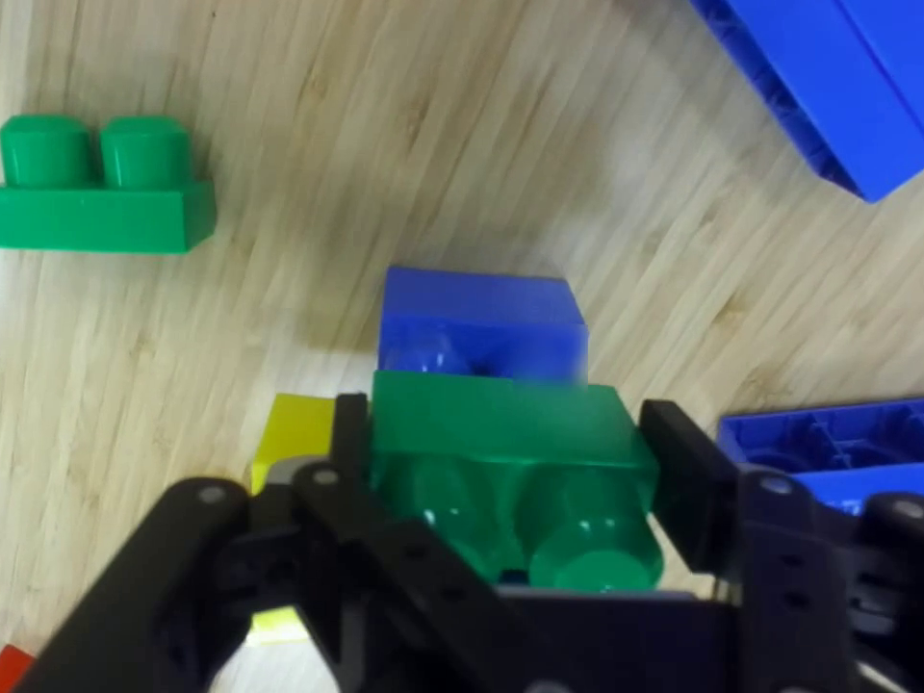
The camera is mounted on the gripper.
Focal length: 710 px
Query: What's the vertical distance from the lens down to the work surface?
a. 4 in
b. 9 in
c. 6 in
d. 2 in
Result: b
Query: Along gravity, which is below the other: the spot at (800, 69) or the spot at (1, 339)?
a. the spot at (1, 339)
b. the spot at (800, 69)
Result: a
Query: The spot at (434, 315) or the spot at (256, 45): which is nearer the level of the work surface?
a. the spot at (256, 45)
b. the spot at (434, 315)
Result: a
